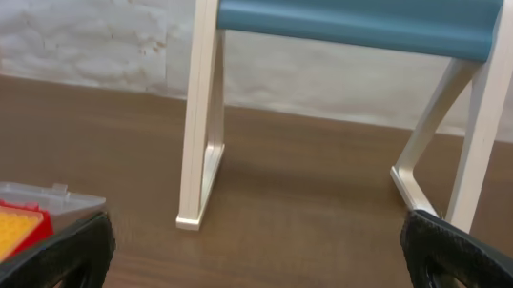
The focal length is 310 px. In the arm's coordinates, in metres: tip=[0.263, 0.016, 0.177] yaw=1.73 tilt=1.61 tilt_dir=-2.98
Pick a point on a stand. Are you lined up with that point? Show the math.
Stand: at (355, 11)
Where the gripper would land if lowered vertically: below the picture
Offset right in the picture ≈ 0.084 m
Offset up in the picture ≈ 0.236 m
Picture right, in the arm's axes = (cos(yaw), sin(yaw)) = (cos(1.73), sin(1.73)) = (-0.159, 0.987)
Picture up, in the arm's axes = (-sin(yaw), cos(yaw)) = (-0.987, -0.159)
Move = offset right * picture right + offset up * picture up = 0.084 * (-0.159, 0.987) + 0.236 * (-0.987, -0.159) = (-0.246, 0.045) m
Goal = tip + move = (0.263, 0.016) + (-0.246, 0.045) = (0.017, 0.061) m
Length of the move = sqrt((-0.246)^2 + 0.045^2) = 0.250 m
Lined up (within 0.02 m)? 0.250 >= 0.02, so no
